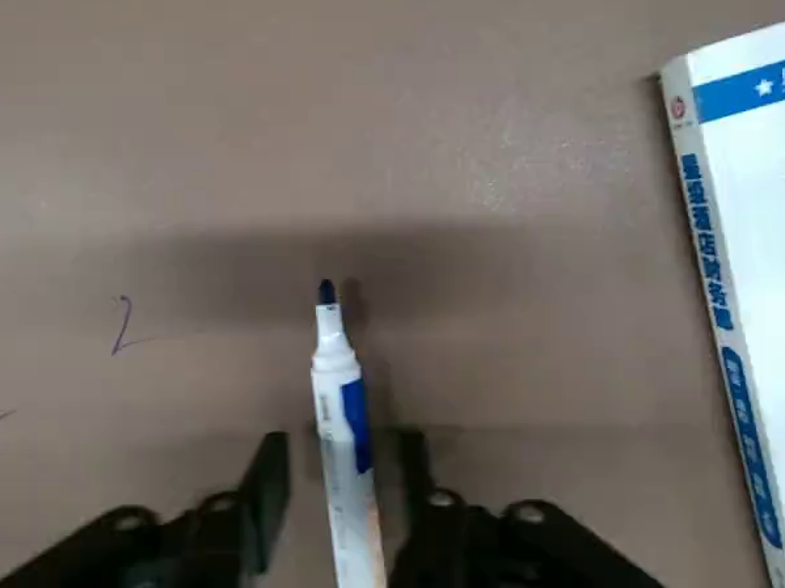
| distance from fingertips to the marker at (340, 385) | 3 centimeters. |
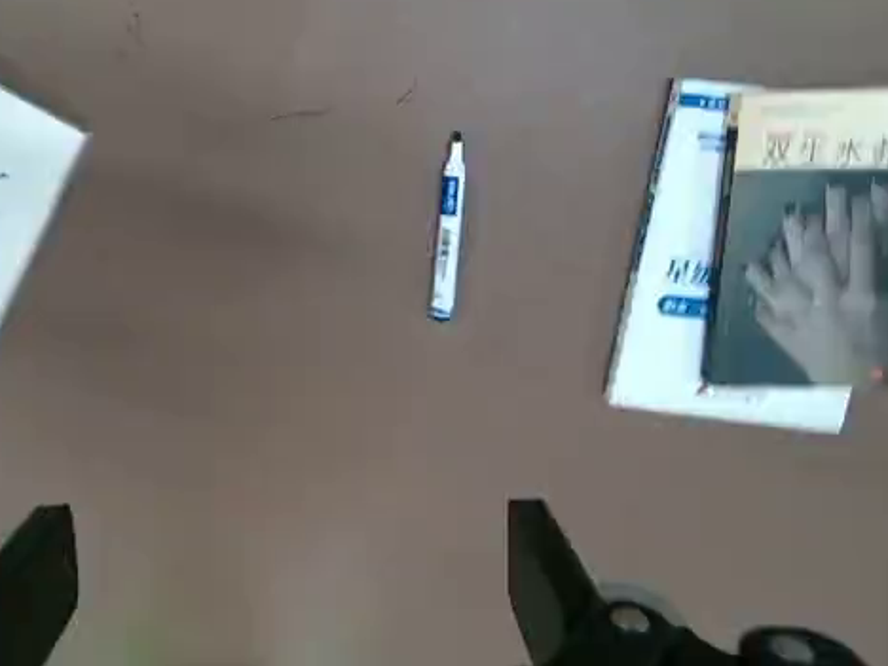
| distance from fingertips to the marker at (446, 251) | 38 centimeters. |
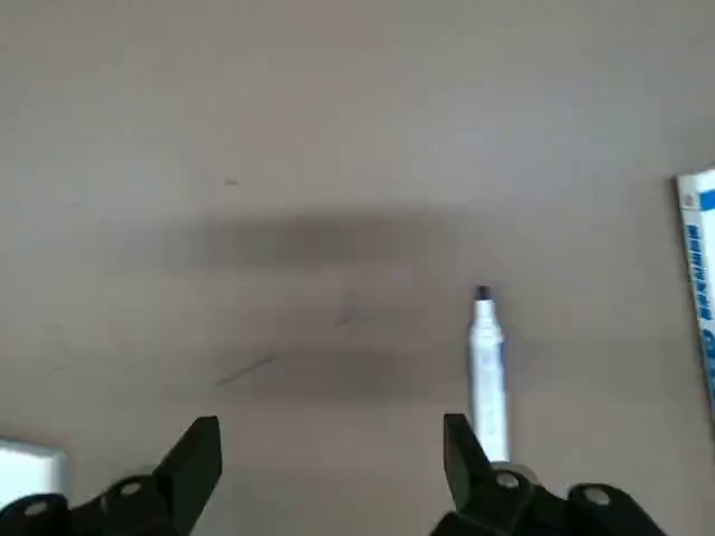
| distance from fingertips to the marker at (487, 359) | 11 centimeters. |
